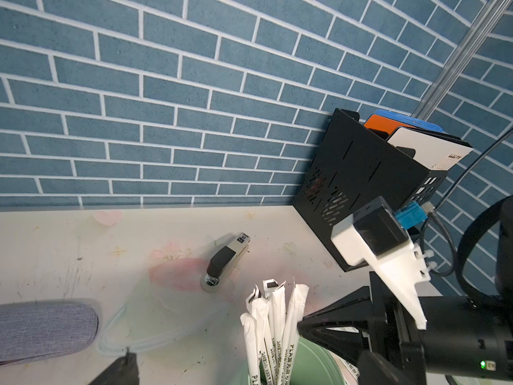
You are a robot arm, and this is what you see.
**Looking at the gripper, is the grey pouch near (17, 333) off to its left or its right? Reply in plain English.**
Relative to the end effector, the grey pouch near (17, 333) falls on the left.

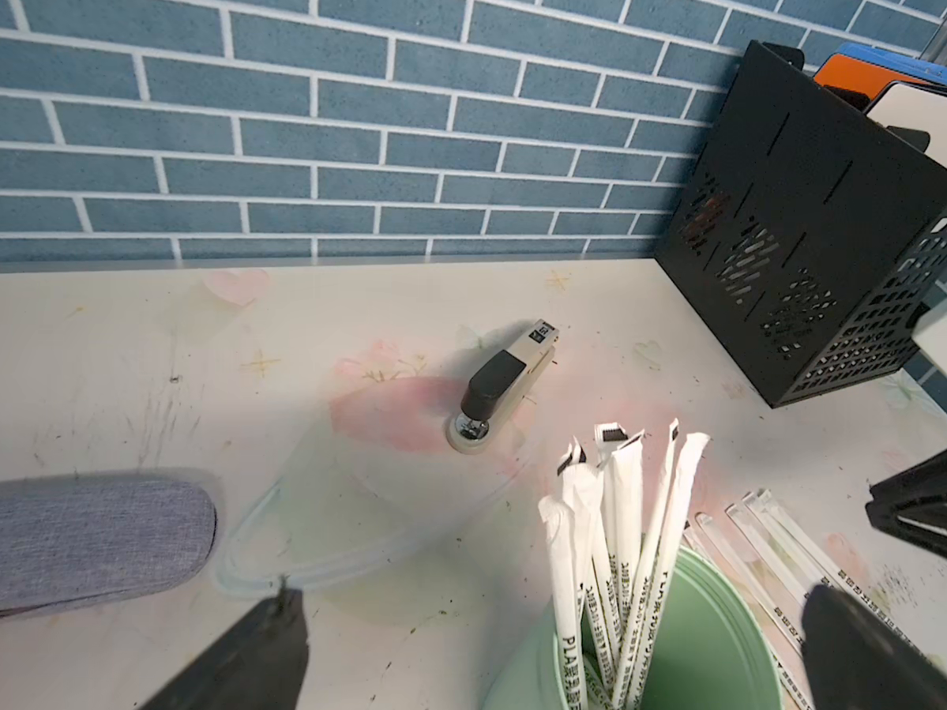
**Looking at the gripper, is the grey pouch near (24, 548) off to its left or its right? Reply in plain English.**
Relative to the end effector, the grey pouch near (24, 548) falls on the left.

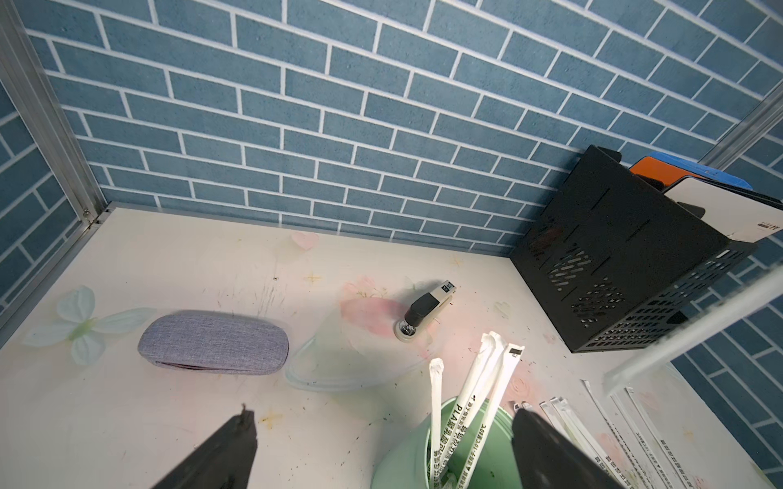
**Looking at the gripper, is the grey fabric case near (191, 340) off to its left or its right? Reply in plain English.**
Relative to the end effector, the grey fabric case near (191, 340) falls on the left.

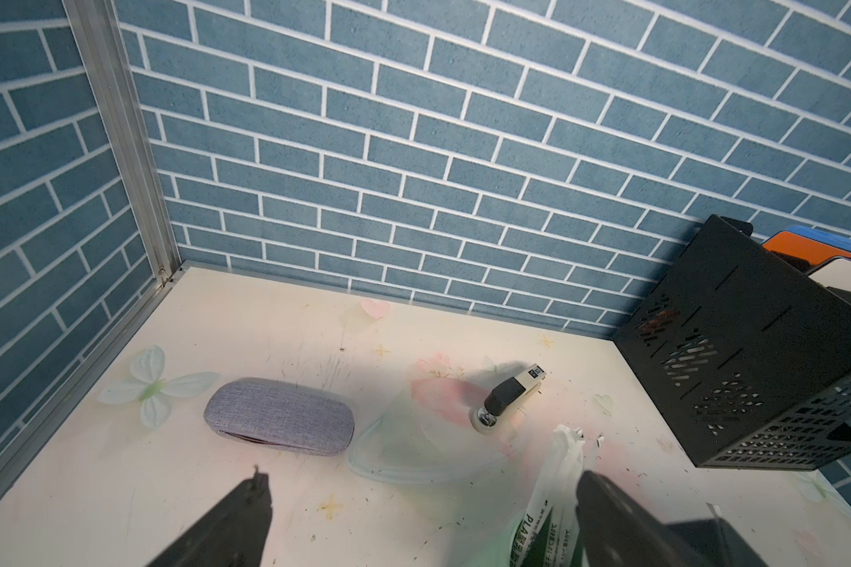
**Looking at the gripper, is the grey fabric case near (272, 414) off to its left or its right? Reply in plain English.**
Relative to the end effector, the grey fabric case near (272, 414) falls on the left.

